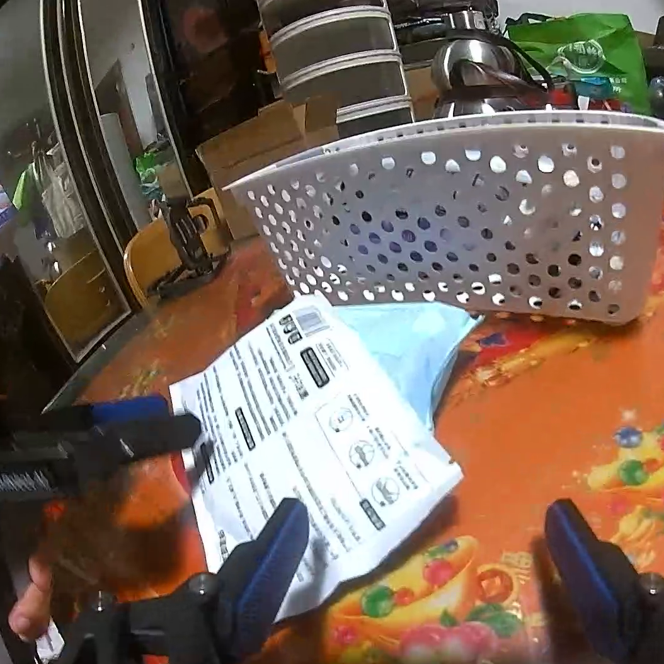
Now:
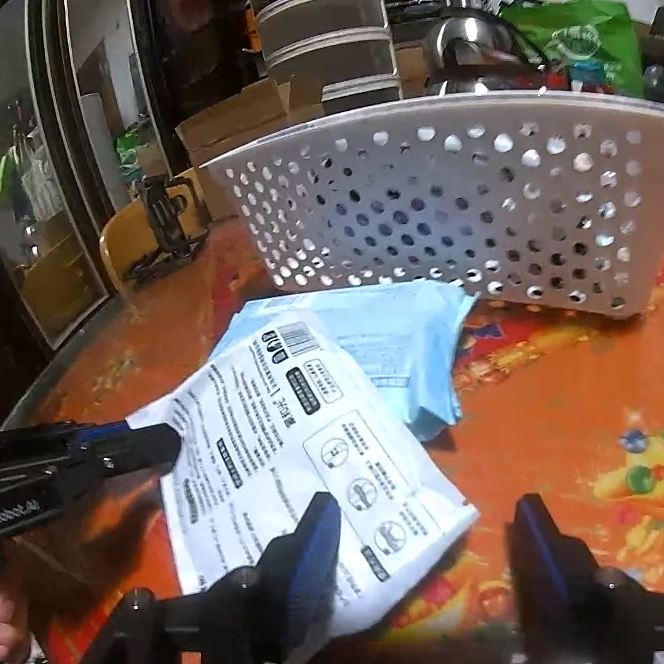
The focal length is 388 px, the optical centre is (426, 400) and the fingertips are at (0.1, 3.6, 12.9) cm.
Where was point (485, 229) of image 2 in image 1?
[486, 245]
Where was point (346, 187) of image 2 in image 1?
[358, 208]
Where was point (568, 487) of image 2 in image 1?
[564, 480]
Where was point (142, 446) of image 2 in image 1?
[163, 430]
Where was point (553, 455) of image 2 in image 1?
[551, 450]
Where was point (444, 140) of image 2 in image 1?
[445, 163]
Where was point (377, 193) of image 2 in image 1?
[386, 213]
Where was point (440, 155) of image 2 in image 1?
[442, 177]
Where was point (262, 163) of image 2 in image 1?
[281, 186]
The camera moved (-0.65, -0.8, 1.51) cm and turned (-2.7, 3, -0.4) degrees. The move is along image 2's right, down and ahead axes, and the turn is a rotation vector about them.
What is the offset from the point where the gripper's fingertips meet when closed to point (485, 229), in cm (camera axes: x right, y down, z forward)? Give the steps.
Match in image 1: (486, 245)
Lens distortion: large, but it has little effect on this depth
Corrected for the turn = (486, 245) rotated by (2.7, -3, 0.4) degrees = (467, 225)
Disparity in x = 467 − 485 = -18 px
Pixels from centre = 467 − 426 = 41 px
Depth = (focal length × move right − pixels from centre × move ahead) / disparity = (388 × (-0.65) − 41 × 1.51) / (-18) = (-252.2 − 61.91) / (-18) = -314.11 / (-18) = 17.5 cm
Right of the camera ≈ 2.8 cm
Down from the camera ≈ -8.3 cm
Offset = (right, down, depth) − fingertips = (2.8, -8.3, 17.5) − (0.1, 3.6, 12.9) = (2.7, -11.9, 4.6) cm
If I closed now, would that point be between the fingertips? no
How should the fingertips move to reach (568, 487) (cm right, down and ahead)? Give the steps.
Match in image 1: (564, 480)
Lens distortion: small
Corrected for the turn = (564, 480) rotated by (2.7, -3, 0.4) degrees = (540, 461)
Disparity in x = 540 − 568 = -28 px
Pixels from centre = 540 − 426 = 114 px
Depth = (focal length × move right − pixels from centre × move ahead) / disparity = (388 × (-0.65) − 114 × 1.51) / (-28) = (-252.2 − 172.14) / (-28) = -424.34 / (-28) = 15.2 cm
Right of the camera ≈ 5.9 cm
Down from the camera ≈ 3.6 cm
Offset = (right, down, depth) − fingertips = (5.9, 3.6, 15.2) − (0.1, 3.6, 12.9) = (5.8, 0.0, 2.3) cm
If I closed now, would that point be between the fingertips? no
